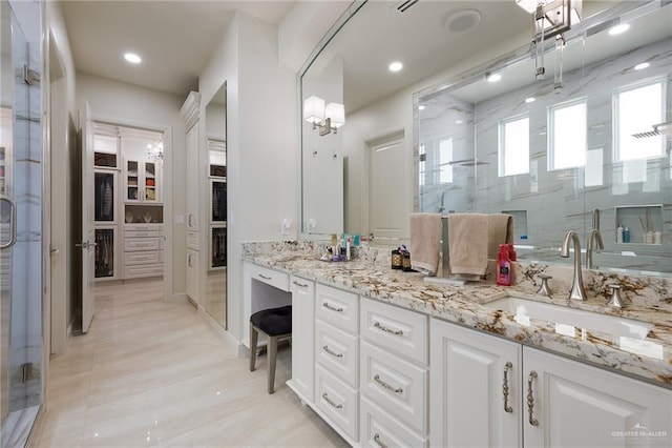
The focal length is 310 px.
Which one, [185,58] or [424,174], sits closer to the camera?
[424,174]

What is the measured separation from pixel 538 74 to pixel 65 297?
3.68 metres

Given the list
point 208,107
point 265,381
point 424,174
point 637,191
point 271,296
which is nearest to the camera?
point 637,191

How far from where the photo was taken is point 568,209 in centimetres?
125

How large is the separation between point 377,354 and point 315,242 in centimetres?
142

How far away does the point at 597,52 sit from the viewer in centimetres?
116

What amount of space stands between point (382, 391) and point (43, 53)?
8.19ft

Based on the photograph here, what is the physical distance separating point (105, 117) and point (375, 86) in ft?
11.2

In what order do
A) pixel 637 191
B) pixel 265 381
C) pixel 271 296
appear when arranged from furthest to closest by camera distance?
pixel 271 296
pixel 265 381
pixel 637 191

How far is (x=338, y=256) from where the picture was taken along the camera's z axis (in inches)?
84.7

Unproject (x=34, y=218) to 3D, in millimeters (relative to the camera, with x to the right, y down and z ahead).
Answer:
(-1718, -33, 1741)

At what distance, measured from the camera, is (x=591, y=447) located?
2.36 ft

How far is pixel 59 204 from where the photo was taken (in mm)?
2539

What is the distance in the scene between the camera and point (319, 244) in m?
2.53

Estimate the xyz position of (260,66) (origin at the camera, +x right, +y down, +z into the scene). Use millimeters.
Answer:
(-640, -1339, 2609)

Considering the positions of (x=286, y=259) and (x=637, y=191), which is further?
(x=286, y=259)

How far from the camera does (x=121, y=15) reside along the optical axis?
261 cm

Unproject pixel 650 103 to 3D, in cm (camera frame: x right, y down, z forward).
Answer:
(108, -41, 105)

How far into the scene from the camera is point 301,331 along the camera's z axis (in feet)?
5.69

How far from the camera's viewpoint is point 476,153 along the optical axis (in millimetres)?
1547

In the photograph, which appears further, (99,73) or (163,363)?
(99,73)

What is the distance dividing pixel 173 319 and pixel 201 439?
2138 millimetres

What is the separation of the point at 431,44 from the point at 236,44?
1.64 meters
